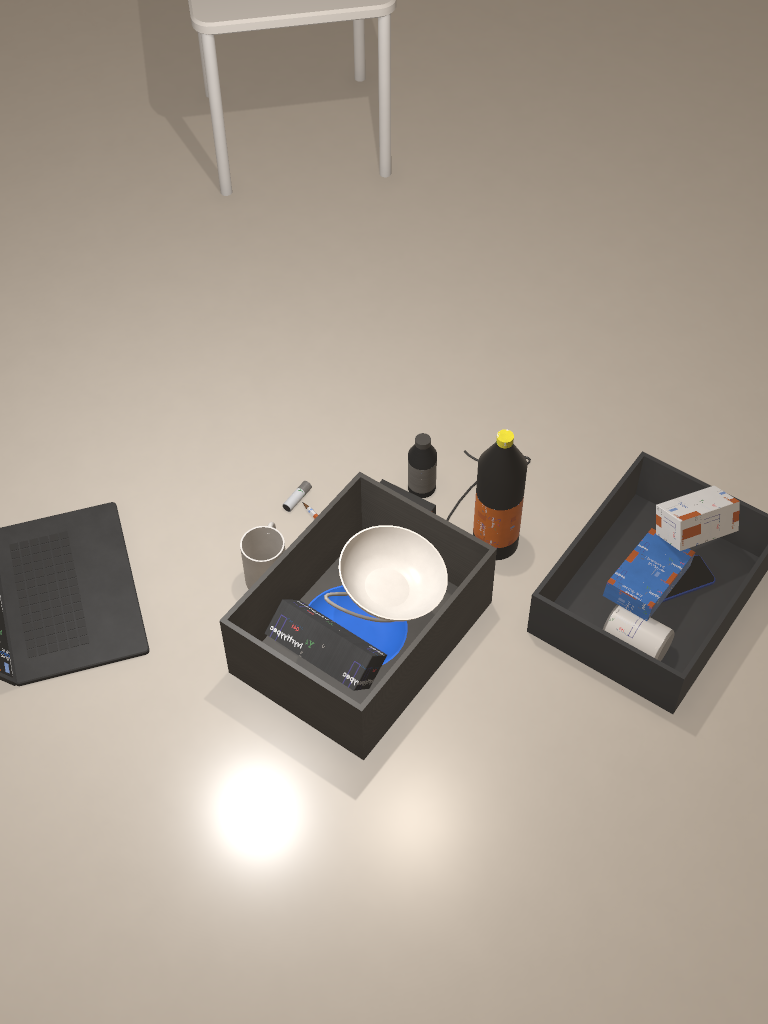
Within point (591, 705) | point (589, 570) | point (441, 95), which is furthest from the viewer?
point (441, 95)

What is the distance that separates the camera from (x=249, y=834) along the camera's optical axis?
2.333 meters

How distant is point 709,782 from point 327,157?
1792 mm

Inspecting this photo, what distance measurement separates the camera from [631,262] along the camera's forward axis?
3.163 meters

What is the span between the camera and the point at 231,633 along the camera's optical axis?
2.392 meters

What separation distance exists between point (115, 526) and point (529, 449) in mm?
833

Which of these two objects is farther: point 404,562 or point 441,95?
point 441,95

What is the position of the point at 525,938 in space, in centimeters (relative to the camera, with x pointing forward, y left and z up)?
(222.3, -22.3, -67.3)

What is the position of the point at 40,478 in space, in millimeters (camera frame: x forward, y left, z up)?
(2796, 682, 67)

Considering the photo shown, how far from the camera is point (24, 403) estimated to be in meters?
2.917

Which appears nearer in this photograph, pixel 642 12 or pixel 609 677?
pixel 609 677

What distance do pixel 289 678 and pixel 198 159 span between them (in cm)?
155.0

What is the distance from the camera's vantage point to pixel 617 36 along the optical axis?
12.090ft

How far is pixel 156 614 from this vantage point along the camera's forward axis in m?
2.598

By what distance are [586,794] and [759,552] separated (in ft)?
2.005

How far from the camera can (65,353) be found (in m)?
3.003

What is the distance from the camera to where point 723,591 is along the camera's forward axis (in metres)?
2.618
